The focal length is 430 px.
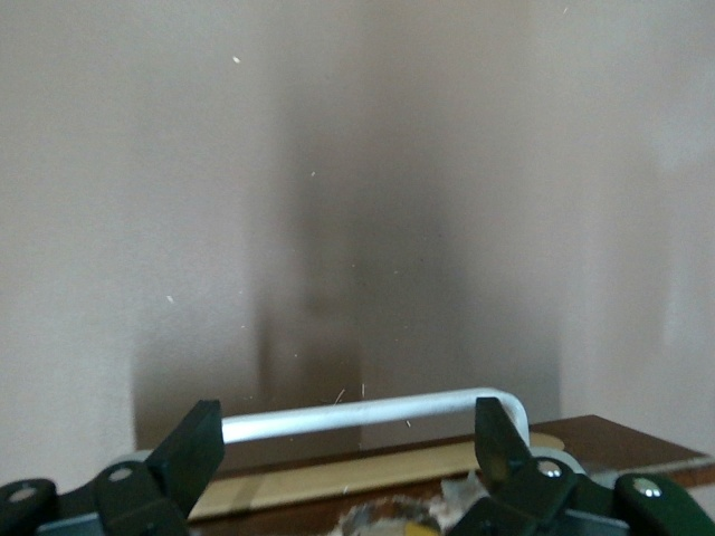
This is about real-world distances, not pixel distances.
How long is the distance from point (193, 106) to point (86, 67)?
0.076 m

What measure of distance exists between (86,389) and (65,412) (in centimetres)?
2.1

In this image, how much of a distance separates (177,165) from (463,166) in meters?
0.234

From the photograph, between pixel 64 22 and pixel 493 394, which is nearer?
pixel 493 394

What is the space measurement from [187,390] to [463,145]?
0.991 feet

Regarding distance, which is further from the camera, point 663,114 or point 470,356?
point 663,114

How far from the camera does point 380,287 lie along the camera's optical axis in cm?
36.0

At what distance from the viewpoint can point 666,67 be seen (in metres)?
0.430

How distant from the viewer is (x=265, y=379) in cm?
33.8

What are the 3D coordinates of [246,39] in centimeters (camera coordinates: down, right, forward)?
(-18.2, -9.0, 33.6)

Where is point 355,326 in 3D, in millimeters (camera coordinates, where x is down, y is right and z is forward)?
(44, -4, 356)

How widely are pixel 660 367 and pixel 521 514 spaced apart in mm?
428

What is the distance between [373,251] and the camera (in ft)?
1.178

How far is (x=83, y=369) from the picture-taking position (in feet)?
1.011

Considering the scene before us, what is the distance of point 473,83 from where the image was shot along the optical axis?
0.381 m

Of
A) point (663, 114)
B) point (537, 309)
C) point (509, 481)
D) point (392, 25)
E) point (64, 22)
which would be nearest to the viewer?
point (509, 481)

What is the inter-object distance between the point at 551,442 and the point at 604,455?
0.027 metres

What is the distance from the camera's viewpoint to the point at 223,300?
1.087ft

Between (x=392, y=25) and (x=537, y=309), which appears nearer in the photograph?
(x=392, y=25)

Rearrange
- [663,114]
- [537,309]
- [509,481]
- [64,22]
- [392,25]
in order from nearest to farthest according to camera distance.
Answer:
[509,481], [64,22], [392,25], [537,309], [663,114]

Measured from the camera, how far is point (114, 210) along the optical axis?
31.3 cm

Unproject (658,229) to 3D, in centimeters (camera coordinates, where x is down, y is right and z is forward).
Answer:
(-4.3, 29.4, 42.4)

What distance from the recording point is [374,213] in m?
0.359
